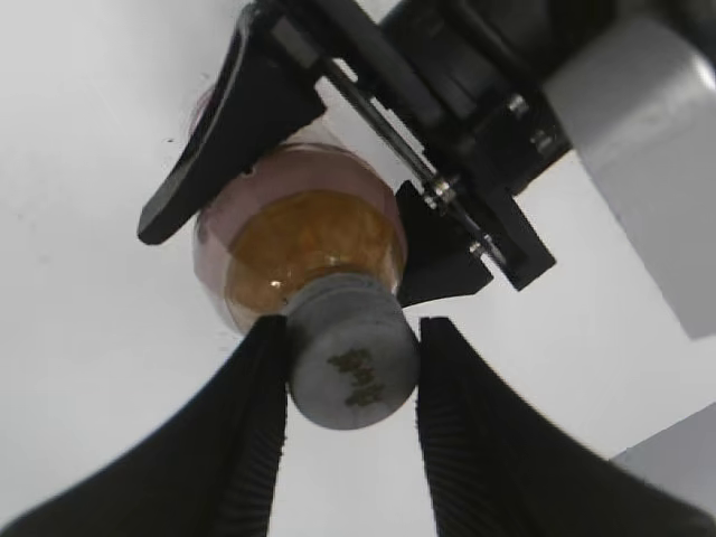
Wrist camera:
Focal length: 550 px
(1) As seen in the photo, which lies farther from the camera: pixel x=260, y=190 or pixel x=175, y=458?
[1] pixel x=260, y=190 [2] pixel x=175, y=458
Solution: [1] pixel x=260, y=190
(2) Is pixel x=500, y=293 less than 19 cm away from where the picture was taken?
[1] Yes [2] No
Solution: [2] No
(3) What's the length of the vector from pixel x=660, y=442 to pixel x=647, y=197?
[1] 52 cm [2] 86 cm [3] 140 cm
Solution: [1] 52 cm
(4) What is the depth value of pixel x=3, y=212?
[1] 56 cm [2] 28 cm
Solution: [2] 28 cm
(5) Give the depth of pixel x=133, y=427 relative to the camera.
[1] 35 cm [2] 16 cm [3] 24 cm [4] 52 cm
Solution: [1] 35 cm
